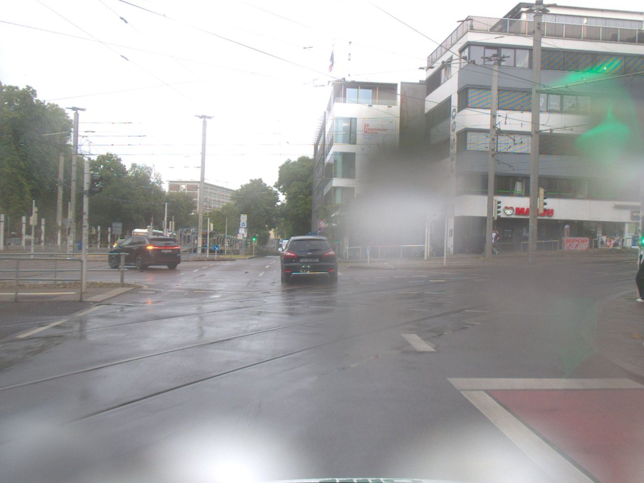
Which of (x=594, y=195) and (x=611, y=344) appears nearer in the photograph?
(x=611, y=344)

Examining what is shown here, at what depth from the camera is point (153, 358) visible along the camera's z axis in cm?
826

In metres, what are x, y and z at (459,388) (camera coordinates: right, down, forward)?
(1.47, 1.49, 6.91)

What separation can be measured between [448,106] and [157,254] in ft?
105

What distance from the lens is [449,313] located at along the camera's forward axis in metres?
13.1

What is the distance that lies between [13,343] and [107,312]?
3.82 meters

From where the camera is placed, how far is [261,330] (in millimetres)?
10628

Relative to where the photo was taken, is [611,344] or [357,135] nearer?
[611,344]

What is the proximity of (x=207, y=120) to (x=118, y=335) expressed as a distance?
45.7 metres

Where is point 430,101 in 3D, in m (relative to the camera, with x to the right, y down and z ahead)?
(9.84, -12.07, 58.41)

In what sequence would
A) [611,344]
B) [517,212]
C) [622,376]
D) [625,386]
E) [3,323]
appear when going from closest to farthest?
[625,386] → [622,376] → [611,344] → [3,323] → [517,212]

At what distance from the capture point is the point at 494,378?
24.0 ft

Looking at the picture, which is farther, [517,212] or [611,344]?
[517,212]

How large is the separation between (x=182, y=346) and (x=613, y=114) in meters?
48.7

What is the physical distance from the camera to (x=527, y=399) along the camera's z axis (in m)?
6.40

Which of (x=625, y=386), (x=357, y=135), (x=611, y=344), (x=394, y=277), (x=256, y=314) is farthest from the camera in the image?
(x=357, y=135)

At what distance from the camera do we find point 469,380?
7.15 meters

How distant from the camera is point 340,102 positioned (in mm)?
60701

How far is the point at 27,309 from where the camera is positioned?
13.3 m

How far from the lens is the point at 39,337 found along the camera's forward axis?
32.3ft

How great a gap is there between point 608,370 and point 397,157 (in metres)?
54.3

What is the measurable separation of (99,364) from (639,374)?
624cm

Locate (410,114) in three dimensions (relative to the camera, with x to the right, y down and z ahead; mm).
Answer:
(8460, -11572, 62109)
